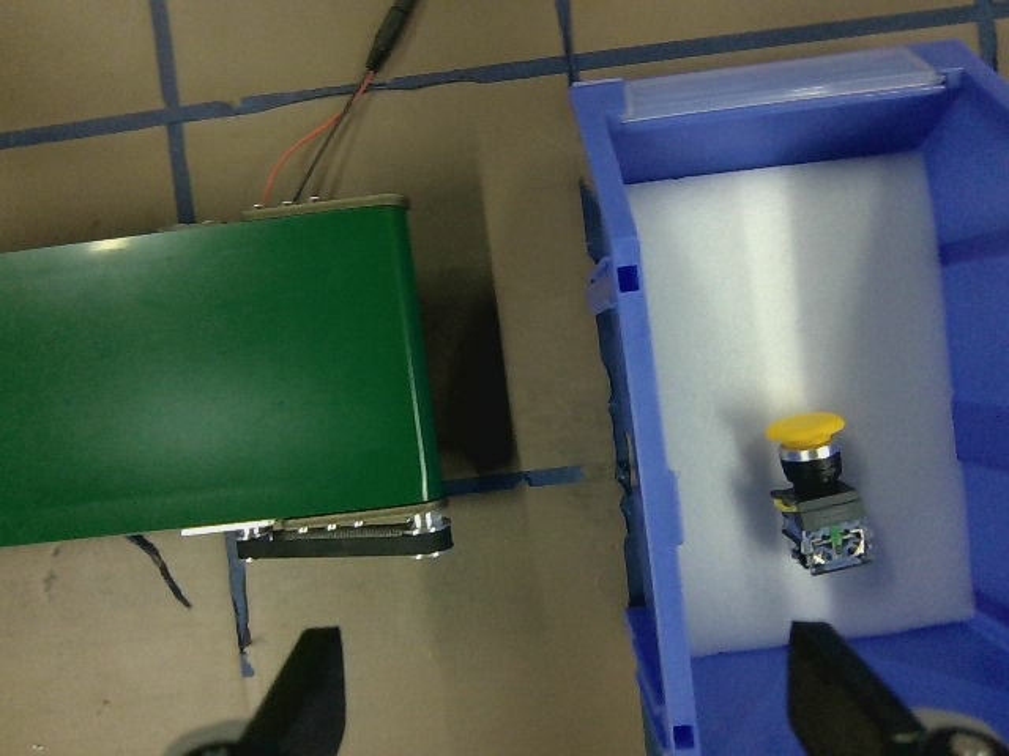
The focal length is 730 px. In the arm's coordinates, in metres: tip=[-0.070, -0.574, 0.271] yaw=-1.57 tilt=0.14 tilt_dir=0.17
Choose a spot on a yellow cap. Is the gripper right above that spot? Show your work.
Yellow cap: at (800, 432)
Where the gripper would land: (541, 488)
Offset right in the picture ≈ 0.131 m
Offset up in the picture ≈ 0.033 m
Picture right, in the arm's axes = (cos(yaw), sin(yaw)) = (cos(-1.57), sin(-1.57)) = (0.001, -1.000)
Picture up, in the arm's axes = (-sin(yaw), cos(yaw)) = (1.000, 0.001)
Move = offset right × picture right + offset up × picture up = 0.131 × (0.001, -1.000) + 0.033 × (1.000, 0.001) = (0.033, -0.131) m
Goal = tip + move = (-0.070, -0.574) + (0.033, -0.131) = (-0.037, -0.705) m
Distance to move = √(0.033² + (-0.131)²) = 0.135 m
Lined up (within 0.02 m)? 0.135 ≥ 0.02, so no
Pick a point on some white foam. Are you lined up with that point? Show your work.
White foam: at (793, 287)
Where the gripper would land: (541, 488)
Offset right in the picture ≈ 0.138 m
Offset up in the picture ≈ 0.111 m
Picture right, in the arm's axes = (cos(yaw), sin(yaw)) = (cos(-1.57), sin(-1.57)) = (0.001, -1.000)
Picture up, in the arm's axes = (-sin(yaw), cos(yaw)) = (1.000, 0.001)
Move = offset right × picture right + offset up × picture up = 0.138 × (0.001, -1.000) + 0.111 × (1.000, 0.001) = (0.111, -0.138) m
Goal = tip + move = (-0.070, -0.574) + (0.111, -0.138) = (0.041, -0.712) m
Distance to move = √(0.111² + (-0.138)²) = 0.177 m
Lined up (within 0.02 m)? 0.177 ≥ 0.02, so no
